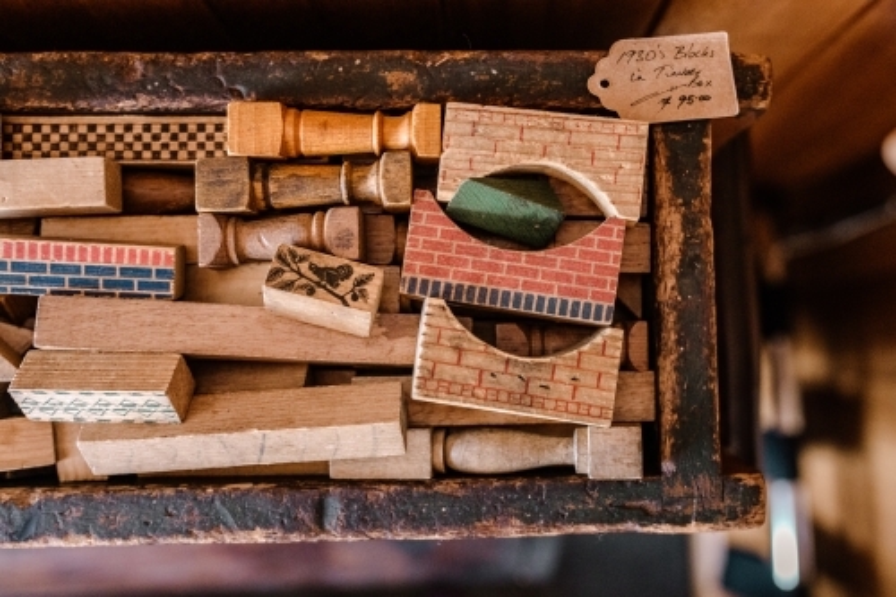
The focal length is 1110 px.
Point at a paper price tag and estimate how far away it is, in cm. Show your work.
Position in the image: (667, 77)
Edge pixels: (588, 81), (733, 77)
Size in pixels = sqrt((733 - 588)^2 + (81 - 77)^2) = 145 px
True size ≈ 4.9 cm
Depth = focal length * true size / size in pixels = 1110 * 4.9 / 145 = 37.5 cm
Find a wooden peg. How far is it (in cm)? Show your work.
Position in the image: (301, 185)
Edge pixels: (196, 187), (411, 181)
Size in pixels = sqrt((411 - 196)^2 + (187 - 181)^2) = 215 px
True size ≈ 7.2 cm
Depth = focal length * true size / size in pixels = 1110 * 7.2 / 215 = 37.2 cm
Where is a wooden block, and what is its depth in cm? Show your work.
Position in the image: (214, 332)
Edge pixels: (38, 321), (414, 346)
Size in pixels = sqrt((414 - 38)^2 + (346 - 321)^2) = 377 px
True size ≈ 12.6 cm
Depth = focal length * true size / size in pixels = 1110 * 12.6 / 377 = 37.1 cm
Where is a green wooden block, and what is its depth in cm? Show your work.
Position in the image: (509, 208)
Edge pixels: (454, 198), (561, 217)
Size in pixels = sqrt((561 - 454)^2 + (217 - 198)^2) = 109 px
True size ≈ 3.7 cm
Depth = focal length * true size / size in pixels = 1110 * 3.7 / 109 = 37.7 cm
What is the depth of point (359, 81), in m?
0.381
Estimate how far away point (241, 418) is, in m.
0.368
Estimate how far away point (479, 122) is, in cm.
37.2
